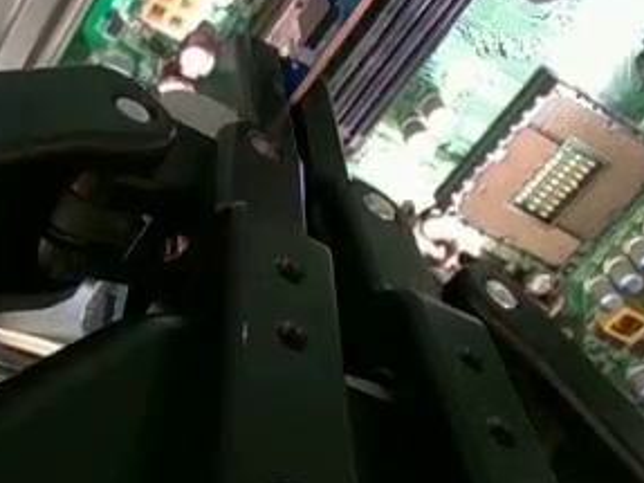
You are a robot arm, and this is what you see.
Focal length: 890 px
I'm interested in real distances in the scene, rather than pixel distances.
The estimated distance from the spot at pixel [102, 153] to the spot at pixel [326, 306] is 3.1 centimeters.
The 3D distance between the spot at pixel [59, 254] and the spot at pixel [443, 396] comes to 4.8 centimeters.
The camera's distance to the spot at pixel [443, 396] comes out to 8.8 centimeters.
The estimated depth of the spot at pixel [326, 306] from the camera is 9.2 centimeters.
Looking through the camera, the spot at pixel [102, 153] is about 10.0 centimeters away.
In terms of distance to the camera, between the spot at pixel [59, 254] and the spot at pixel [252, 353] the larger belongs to the spot at pixel [59, 254].
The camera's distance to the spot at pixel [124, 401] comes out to 7.7 centimeters.
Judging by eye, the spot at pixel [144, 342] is 8.4 centimeters from the camera.
